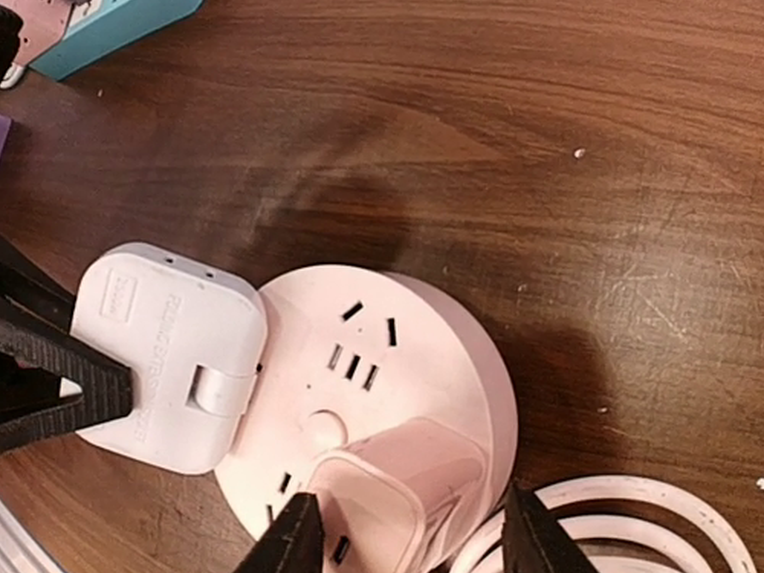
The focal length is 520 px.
Would at least one of these be false in the camera view: 'the white plug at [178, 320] is left of the gripper', 'the gripper is right of the white plug'?

no

If x were measured rightward from the left edge, which of the white plug and the image centre would have the higher x, the centre or the object?

the centre

